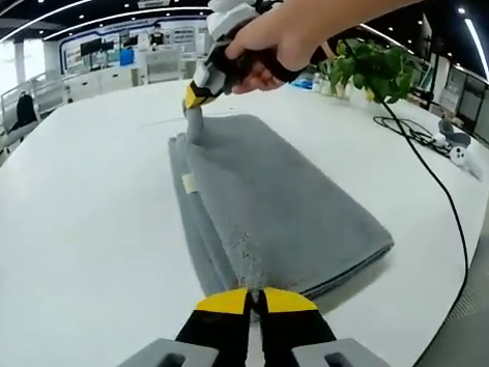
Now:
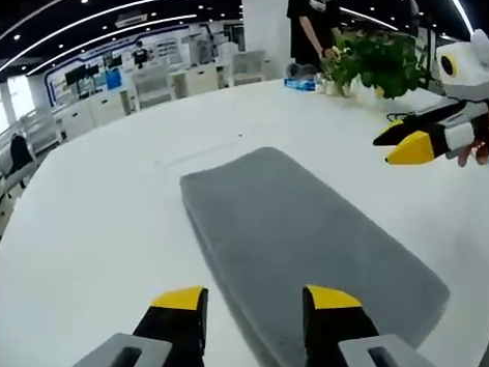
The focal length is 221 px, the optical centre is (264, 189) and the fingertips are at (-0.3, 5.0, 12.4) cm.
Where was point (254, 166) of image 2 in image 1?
[234, 127]
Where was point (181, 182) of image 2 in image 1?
[169, 142]
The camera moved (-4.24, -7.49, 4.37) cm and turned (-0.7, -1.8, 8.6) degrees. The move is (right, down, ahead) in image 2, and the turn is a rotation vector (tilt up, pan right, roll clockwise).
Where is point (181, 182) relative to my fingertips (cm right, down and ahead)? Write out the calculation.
Match in image 1: (169, 142)
Lens distortion: too large to triangulate
Estimated depth ≈ 33.6 cm
Right of the camera ≈ -13.2 cm
Down from the camera ≈ -1.1 cm
Offset = (right, down, depth) - fingertips = (-13.2, -1.1, 33.6) - (-0.3, 5.0, 12.4) = (-12.9, -6.1, 21.2) cm
Is that point where the fingertips would close? no
